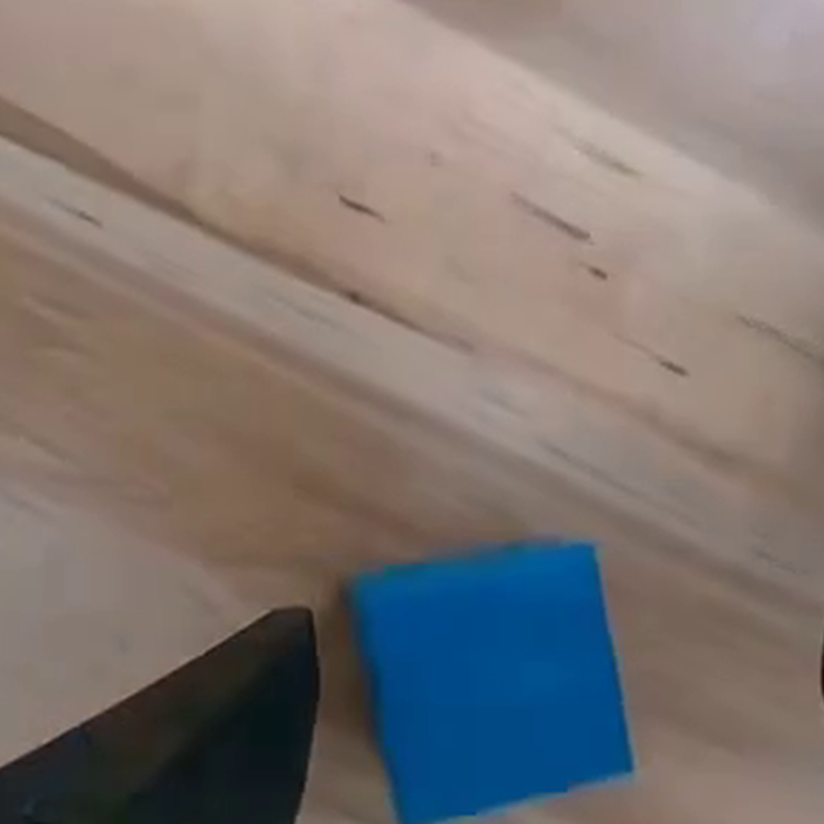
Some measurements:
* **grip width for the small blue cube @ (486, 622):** 0.030 m
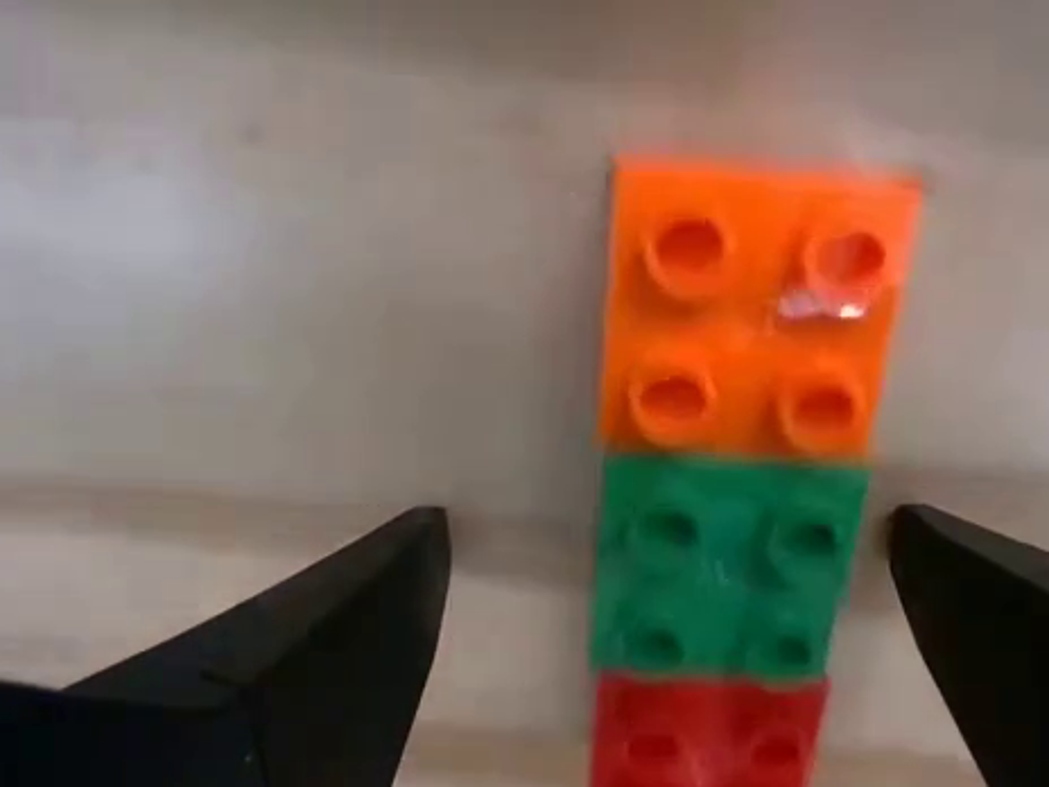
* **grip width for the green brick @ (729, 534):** 0.030 m
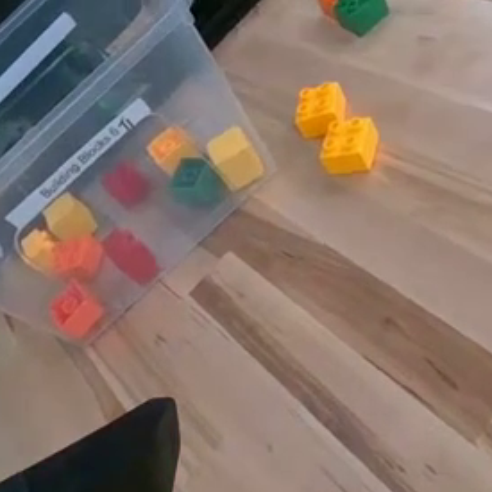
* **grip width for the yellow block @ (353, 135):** 0.037 m
